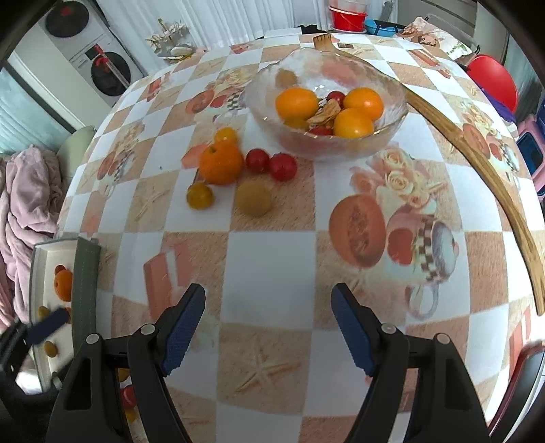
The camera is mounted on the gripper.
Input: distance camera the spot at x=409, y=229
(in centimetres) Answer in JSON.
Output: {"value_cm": 12.4}
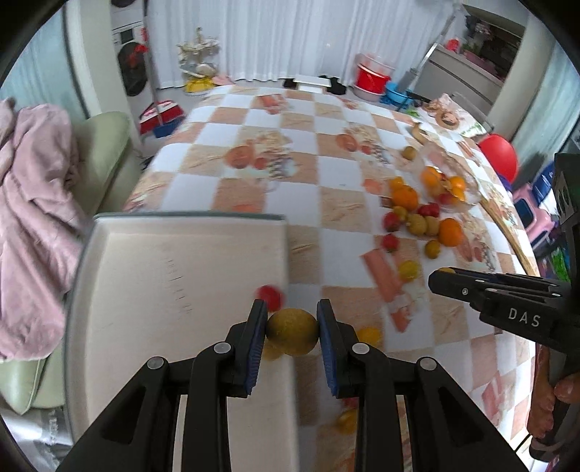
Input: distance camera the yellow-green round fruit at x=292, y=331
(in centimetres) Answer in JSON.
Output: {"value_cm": 10.3}
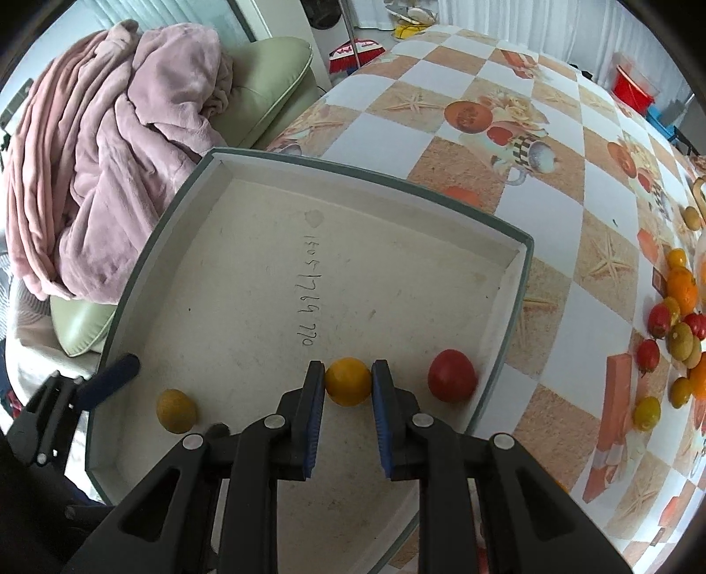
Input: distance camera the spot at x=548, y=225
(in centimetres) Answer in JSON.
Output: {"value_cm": 13.3}
